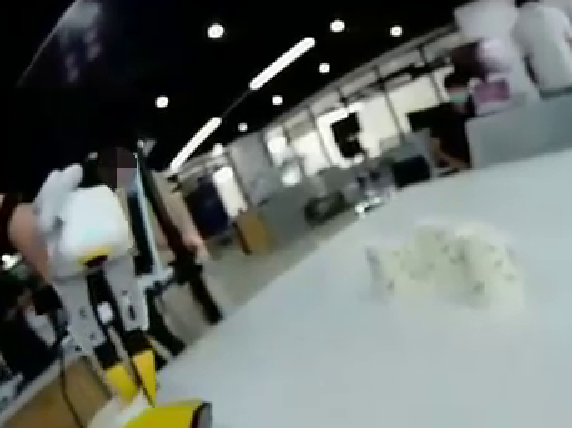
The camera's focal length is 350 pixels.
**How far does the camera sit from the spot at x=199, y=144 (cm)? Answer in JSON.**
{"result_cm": 604.5}

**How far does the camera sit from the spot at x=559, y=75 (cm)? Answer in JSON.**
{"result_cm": 163.6}

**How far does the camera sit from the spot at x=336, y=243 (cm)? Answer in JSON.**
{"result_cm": 91.6}

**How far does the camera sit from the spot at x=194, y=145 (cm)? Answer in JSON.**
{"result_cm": 604.3}

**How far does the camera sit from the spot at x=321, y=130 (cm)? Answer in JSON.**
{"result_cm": 587.7}

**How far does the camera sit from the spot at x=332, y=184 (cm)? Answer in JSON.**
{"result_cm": 597.1}

